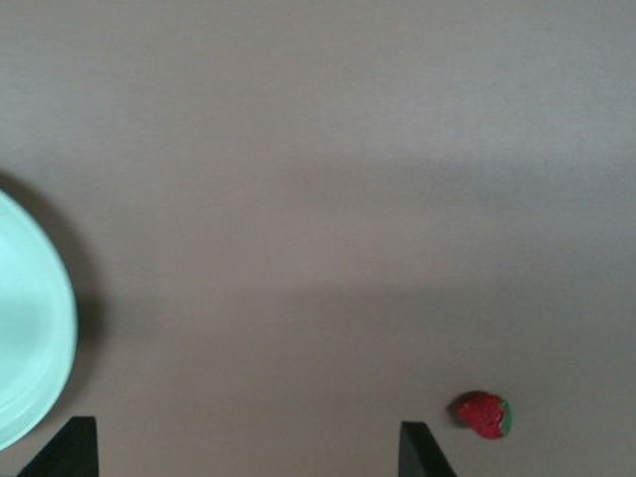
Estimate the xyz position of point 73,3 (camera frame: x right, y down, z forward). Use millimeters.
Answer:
(-146, -141, 300)

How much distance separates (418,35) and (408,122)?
5.4cm

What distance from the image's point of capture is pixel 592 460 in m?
0.407

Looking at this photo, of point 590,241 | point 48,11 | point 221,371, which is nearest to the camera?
point 48,11

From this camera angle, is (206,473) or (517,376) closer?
(206,473)

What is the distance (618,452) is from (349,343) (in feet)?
0.775

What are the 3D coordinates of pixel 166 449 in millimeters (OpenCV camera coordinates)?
(-108, 150, 352)

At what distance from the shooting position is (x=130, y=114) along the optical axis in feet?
1.033

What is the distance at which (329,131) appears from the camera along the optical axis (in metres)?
0.335

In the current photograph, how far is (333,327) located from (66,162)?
0.206 meters

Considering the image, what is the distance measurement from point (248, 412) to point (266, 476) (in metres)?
0.053

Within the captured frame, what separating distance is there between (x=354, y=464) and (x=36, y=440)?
8.95 inches

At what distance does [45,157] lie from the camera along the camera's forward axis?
31.1 cm

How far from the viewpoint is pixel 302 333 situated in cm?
35.4

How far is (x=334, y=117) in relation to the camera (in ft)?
1.096

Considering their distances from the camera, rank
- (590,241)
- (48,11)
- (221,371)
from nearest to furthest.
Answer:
(48,11) < (221,371) < (590,241)

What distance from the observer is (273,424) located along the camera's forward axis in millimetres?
362

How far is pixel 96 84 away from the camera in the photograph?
0.309 m

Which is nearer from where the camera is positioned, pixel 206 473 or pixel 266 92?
pixel 266 92

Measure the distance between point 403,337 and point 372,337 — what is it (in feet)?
0.072

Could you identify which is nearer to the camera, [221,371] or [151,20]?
[151,20]

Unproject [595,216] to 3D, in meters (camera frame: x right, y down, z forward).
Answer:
(0.194, -0.015, 0.373)

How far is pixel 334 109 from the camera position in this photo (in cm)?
33.3
